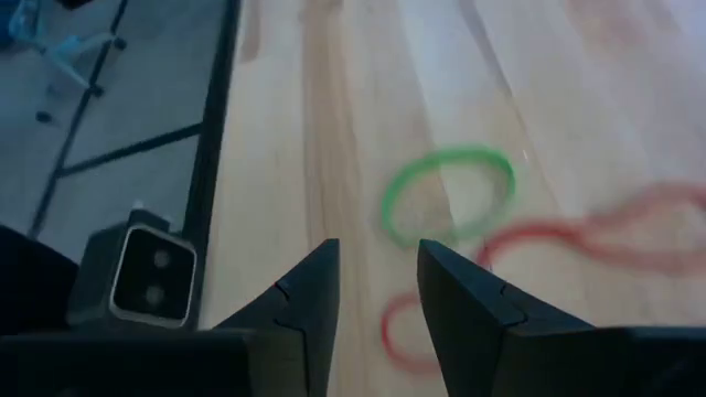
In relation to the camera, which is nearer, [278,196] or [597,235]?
[597,235]

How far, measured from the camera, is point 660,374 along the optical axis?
0.036m

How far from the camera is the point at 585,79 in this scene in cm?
18.6

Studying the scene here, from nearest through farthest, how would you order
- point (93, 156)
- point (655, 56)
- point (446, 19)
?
point (655, 56), point (446, 19), point (93, 156)

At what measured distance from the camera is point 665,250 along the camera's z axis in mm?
140

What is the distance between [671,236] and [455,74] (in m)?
0.132

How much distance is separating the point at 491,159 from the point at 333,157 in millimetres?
88

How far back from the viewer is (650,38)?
185 millimetres

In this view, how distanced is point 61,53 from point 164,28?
766mm

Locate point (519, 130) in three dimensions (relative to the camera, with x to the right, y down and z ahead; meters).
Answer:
(0.086, -0.034, 0.184)

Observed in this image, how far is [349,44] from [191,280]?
0.616 feet

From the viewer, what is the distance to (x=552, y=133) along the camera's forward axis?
0.583 feet

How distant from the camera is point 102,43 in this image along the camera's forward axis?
90.01 inches

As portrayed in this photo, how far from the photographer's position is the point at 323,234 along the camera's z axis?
0.192 meters

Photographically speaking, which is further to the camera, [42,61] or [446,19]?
[42,61]

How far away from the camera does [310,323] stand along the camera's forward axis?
62 millimetres

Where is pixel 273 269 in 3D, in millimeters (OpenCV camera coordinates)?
(-41, 39, 192)
